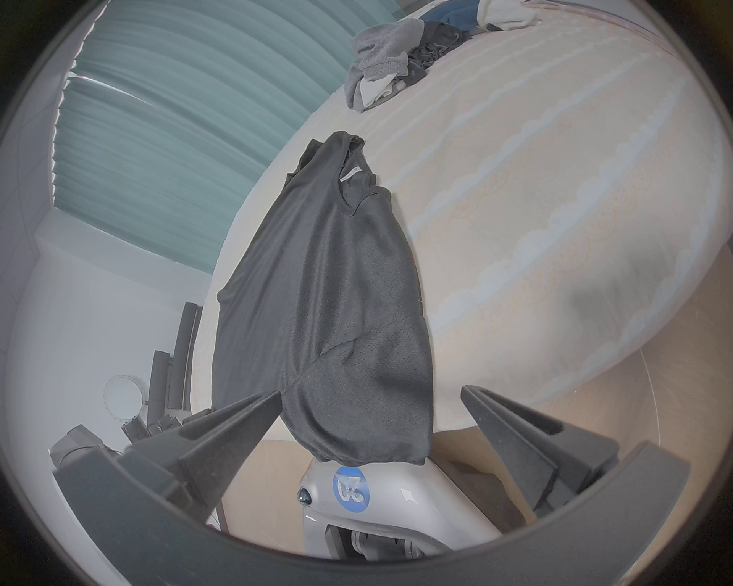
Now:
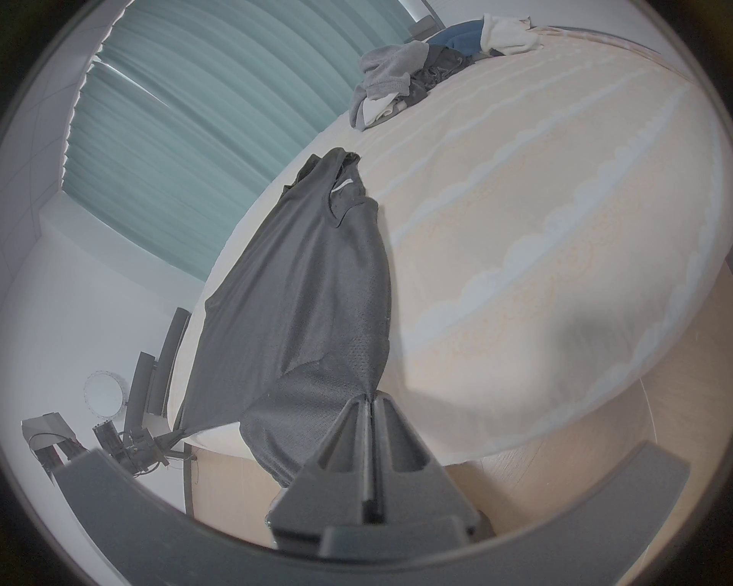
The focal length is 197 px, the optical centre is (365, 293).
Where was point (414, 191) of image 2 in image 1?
[426, 182]
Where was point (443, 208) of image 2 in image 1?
[457, 200]
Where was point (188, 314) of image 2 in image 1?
[198, 307]
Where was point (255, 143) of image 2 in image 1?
[246, 130]
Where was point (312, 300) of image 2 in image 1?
[337, 290]
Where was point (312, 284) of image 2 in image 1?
[336, 275]
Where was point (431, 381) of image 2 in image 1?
[455, 357]
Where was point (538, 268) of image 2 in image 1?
[542, 260]
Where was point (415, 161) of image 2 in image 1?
[424, 148]
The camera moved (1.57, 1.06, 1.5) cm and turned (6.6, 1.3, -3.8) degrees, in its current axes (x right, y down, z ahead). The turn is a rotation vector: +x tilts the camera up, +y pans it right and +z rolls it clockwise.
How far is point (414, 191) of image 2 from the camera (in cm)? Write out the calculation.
Match in image 1: (426, 182)
Lens distortion: too large to triangulate
Depth by eye ≈ 16.1 cm
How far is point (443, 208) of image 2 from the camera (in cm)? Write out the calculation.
Match in image 1: (457, 200)
Lens distortion: too large to triangulate
Depth by eye ≈ 13.1 cm
